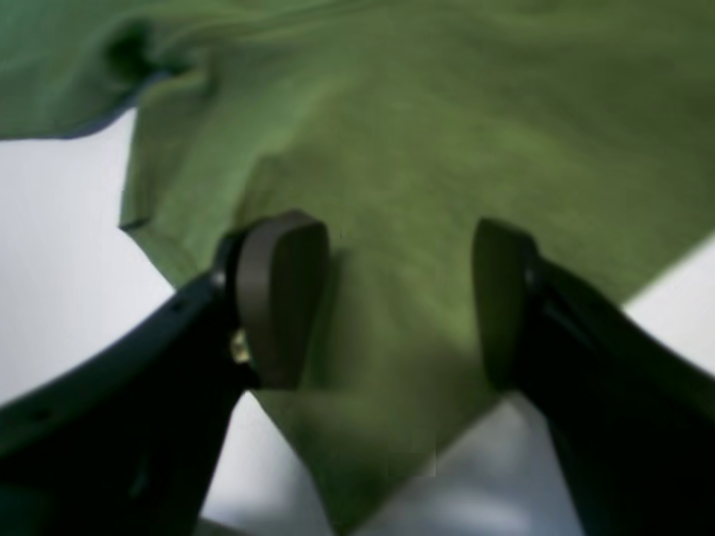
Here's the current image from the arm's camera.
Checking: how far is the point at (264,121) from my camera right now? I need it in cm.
About 16.1 centimeters
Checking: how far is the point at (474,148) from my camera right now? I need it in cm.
About 12.7 centimeters
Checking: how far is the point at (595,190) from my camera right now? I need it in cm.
About 11.2 centimeters
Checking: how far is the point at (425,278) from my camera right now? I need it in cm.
About 13.3 centimeters
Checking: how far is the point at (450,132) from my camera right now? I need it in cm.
About 13.0 centimeters
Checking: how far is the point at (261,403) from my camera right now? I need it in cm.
About 16.2 centimeters
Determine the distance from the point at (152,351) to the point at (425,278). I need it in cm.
About 8.6 centimeters
